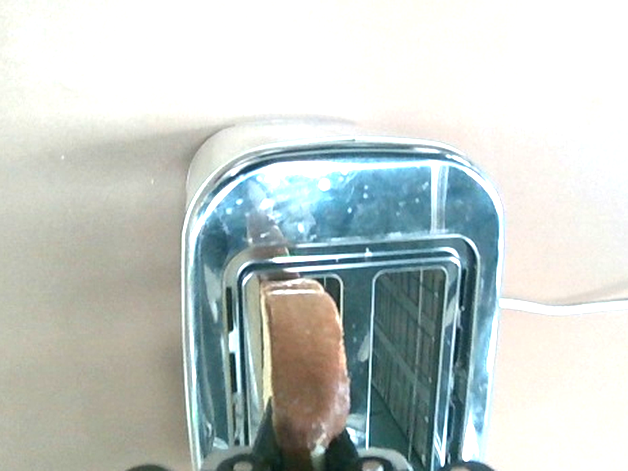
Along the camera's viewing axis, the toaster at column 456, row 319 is 10.2 inches out.
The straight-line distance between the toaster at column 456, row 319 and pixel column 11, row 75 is 12.5 inches.
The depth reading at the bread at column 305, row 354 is 5.0 inches.
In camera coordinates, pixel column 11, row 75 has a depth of 13.7 inches.
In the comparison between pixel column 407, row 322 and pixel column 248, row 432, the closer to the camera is pixel column 248, row 432.
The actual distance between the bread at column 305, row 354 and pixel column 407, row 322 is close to 7.1 inches.
